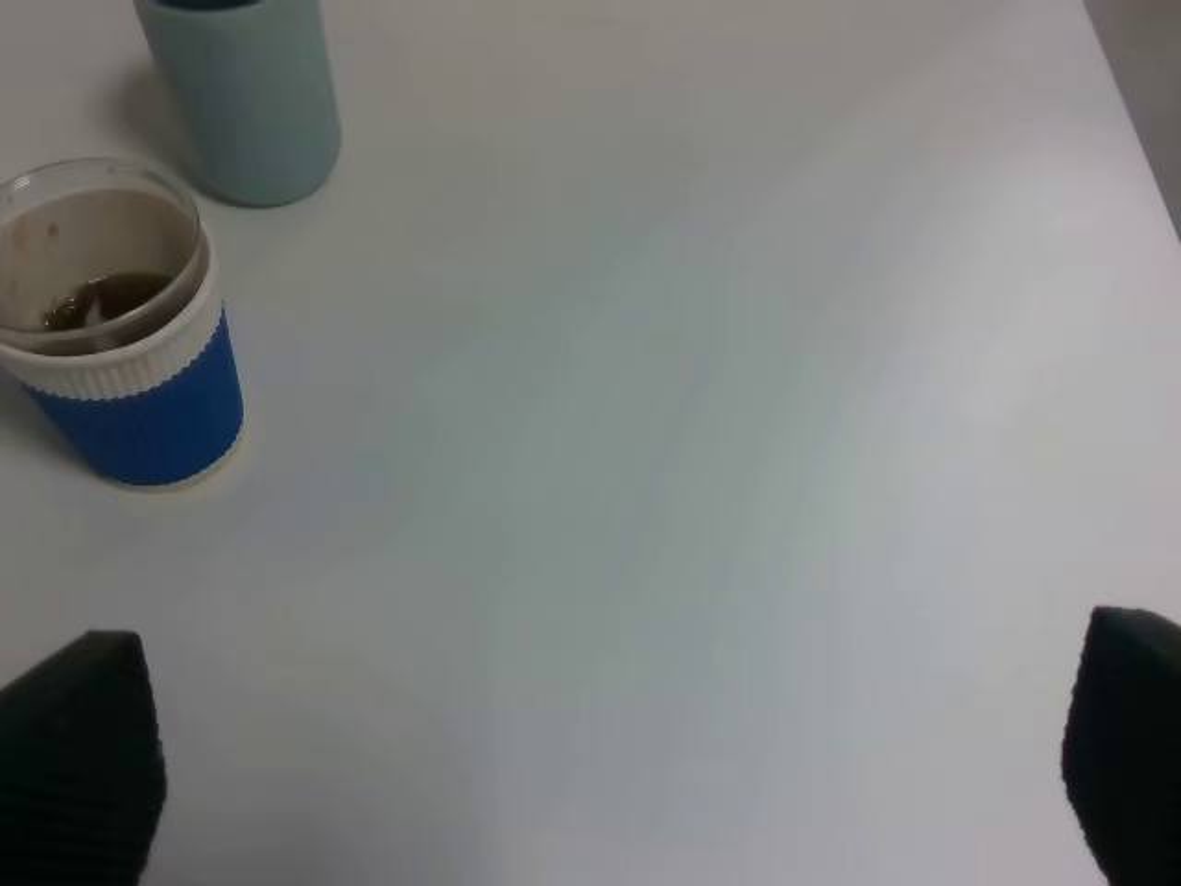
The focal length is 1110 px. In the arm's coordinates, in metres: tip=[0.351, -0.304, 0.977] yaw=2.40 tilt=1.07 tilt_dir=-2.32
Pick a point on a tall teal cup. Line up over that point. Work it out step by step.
Tall teal cup: pixel (244, 63)
Spot straight below the gripper: below the picture
Error right in the picture ≈ -0.123 m
Error up in the picture ≈ 0.305 m
Picture right, in the arm's axes = (cos(yaw), sin(yaw)) = (cos(2.40), sin(2.40)) = (-0.737, 0.675)
Picture up, in the arm's axes = (-sin(yaw), cos(yaw)) = (-0.675, -0.737)
Move = error right * picture right + error up * picture up = -0.123 * (-0.737, 0.675) + 0.305 * (-0.675, -0.737) = (-0.115, -0.308) m
New position = tip + move = (0.351, -0.304) + (-0.115, -0.308) = (0.236, -0.612) m
Distance to move = sqrt((-0.115)^2 + (-0.308)^2) = 0.329 m
Lined up to begin with (within 0.02 m)? 0.329 >= 0.02, so no
